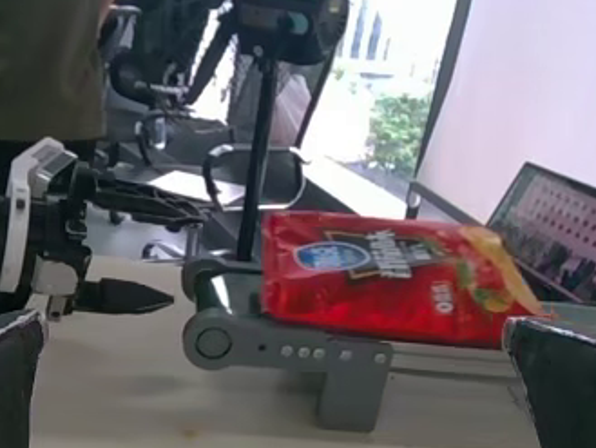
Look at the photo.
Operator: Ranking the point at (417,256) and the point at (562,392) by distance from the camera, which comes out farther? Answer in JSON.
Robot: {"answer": "point at (417,256)"}
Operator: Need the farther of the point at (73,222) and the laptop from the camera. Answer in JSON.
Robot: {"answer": "laptop"}
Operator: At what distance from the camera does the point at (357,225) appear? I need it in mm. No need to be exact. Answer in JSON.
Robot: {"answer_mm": 542}
